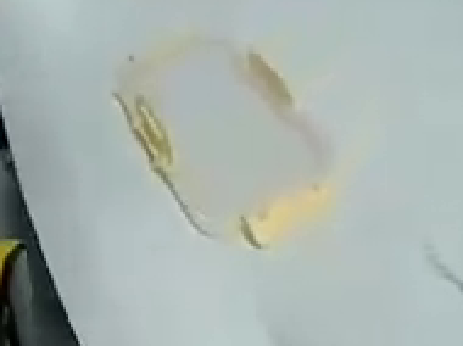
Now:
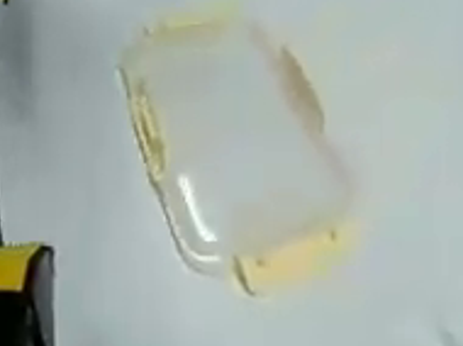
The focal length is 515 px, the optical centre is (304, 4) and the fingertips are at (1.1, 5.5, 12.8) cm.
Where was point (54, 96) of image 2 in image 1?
[61, 121]
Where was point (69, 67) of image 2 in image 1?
[66, 98]
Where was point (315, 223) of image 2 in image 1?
[302, 184]
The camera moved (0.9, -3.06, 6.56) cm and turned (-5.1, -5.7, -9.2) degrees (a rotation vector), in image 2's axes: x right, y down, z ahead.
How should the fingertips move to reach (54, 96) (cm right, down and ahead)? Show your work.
Match in image 1: (61, 121)
Lens distortion: large, but it mostly cancels out here
Corrected for the turn = (61, 121) rotated by (5.1, 5.7, 9.2) degrees = (112, 36)
Disparity in y = 36 - 96 = -60 px
Pixels from centre = 36 - 4 = 32 px
Depth = (focal length * move down - pixels from centre * move ahead) / disparity = (515 * (-3.06) - 32 * 6.56) / (-60) = (-1575.9 - 209.92) / (-60) = -1785.82 / (-60) = 29.8 cm
Right of the camera: about -16.0 cm
Down from the camera: about 5.9 cm
Offset = (right, down, depth) - fingertips = (-16.0, 5.9, 29.8) - (1.1, 5.5, 12.8) = (-17.1, 0.4, 17.0) cm
If I closed now, would that point be between the fingertips? no
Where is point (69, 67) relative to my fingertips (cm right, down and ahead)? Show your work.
Match in image 1: (66, 98)
Lens distortion: too large to triangulate
Depth: about 32.6 cm
Right of the camera: about -16.2 cm
Down from the camera: about 4.3 cm
Offset = (right, down, depth) - fingertips = (-16.2, 4.3, 32.6) - (1.1, 5.5, 12.8) = (-17.3, -1.2, 19.8) cm
If I closed now, would that point be between the fingertips? no
